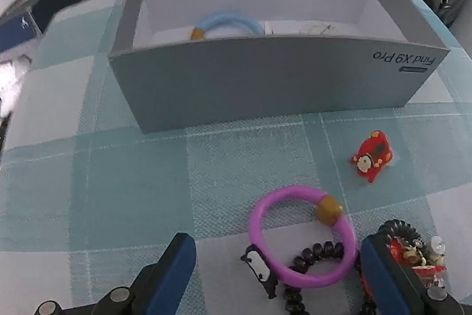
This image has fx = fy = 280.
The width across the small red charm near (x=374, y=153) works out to 2 cm.
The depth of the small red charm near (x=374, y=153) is 15 cm.
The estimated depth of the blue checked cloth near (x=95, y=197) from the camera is 13 cm.
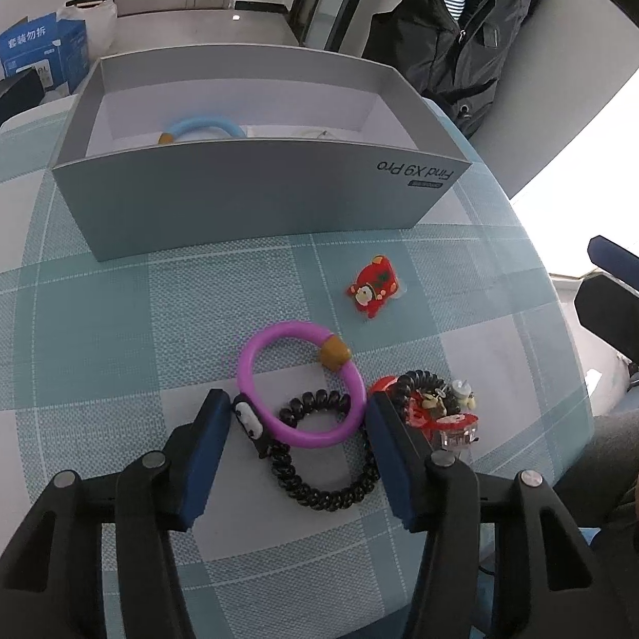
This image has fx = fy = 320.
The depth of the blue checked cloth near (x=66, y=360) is 11 cm.
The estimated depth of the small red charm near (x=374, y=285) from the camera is 14 cm.
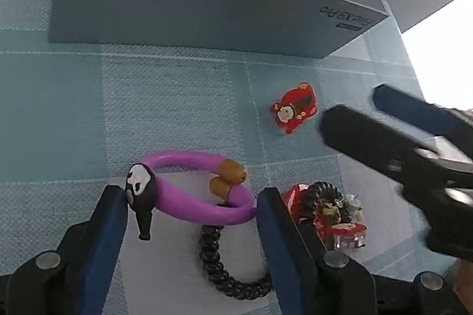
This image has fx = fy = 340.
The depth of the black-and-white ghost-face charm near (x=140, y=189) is 11 cm.
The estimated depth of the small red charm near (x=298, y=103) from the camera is 18 cm.
